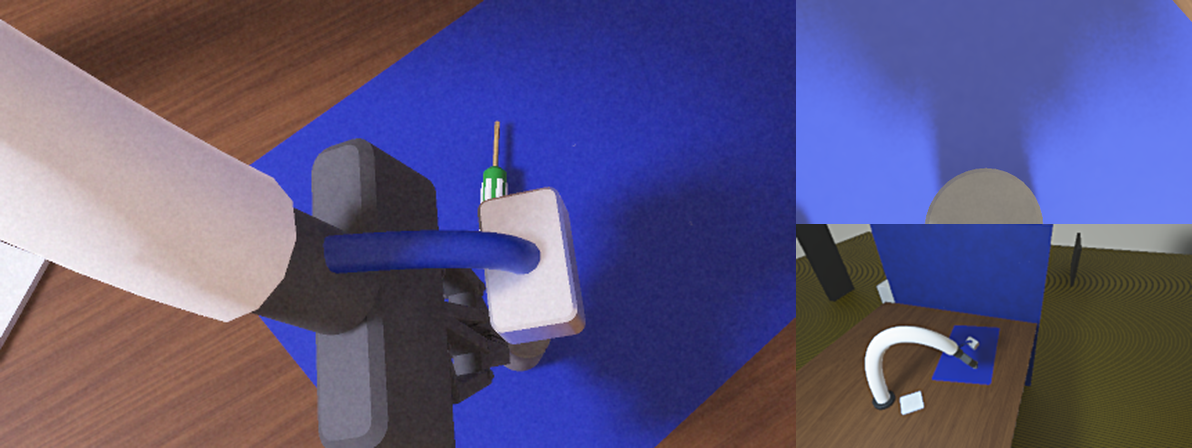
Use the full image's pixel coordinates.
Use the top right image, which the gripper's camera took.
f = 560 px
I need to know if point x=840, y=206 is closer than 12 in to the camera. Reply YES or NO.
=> YES
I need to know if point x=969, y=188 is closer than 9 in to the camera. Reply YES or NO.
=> YES
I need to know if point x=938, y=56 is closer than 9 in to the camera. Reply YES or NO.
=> YES
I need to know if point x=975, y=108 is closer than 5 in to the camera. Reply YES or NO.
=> NO
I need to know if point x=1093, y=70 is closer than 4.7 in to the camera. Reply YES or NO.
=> NO
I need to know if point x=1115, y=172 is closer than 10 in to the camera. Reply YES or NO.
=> YES
